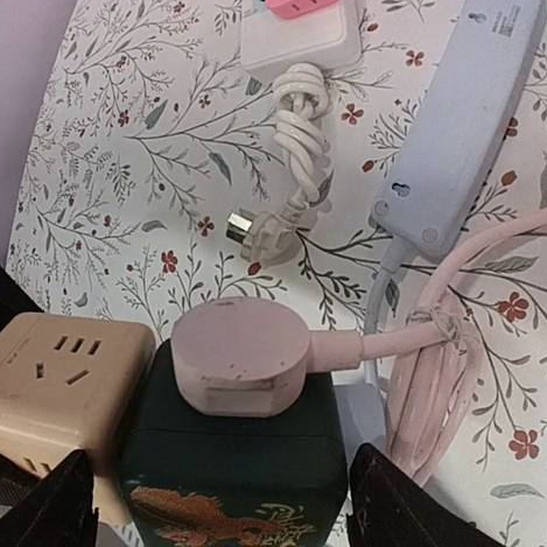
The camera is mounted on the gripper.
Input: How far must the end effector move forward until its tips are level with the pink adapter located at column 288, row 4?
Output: approximately 18.8 cm
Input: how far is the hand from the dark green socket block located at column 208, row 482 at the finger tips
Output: approximately 1.4 cm
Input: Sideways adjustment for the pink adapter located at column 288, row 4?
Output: right: 4.4 cm
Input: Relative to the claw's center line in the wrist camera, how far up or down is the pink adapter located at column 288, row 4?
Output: up: 14.6 cm
